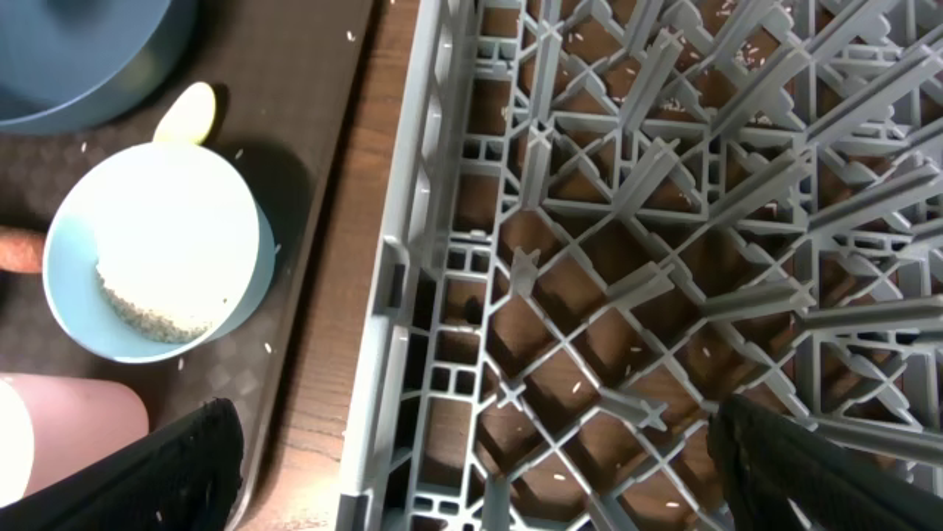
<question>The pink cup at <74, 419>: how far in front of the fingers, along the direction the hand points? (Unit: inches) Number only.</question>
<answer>4.0</answer>
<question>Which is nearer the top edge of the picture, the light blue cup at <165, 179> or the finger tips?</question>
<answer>the light blue cup at <165, 179></answer>
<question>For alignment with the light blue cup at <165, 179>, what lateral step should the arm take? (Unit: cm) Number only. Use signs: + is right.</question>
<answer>-17.4</answer>
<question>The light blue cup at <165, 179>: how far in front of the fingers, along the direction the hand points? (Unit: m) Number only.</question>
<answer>0.195</answer>
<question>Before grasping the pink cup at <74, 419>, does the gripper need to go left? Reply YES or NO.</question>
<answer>YES</answer>
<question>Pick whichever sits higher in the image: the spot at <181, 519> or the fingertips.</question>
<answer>the fingertips</answer>
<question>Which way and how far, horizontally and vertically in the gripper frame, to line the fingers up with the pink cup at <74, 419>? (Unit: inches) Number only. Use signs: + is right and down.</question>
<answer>(-7.4, 3.5)</answer>
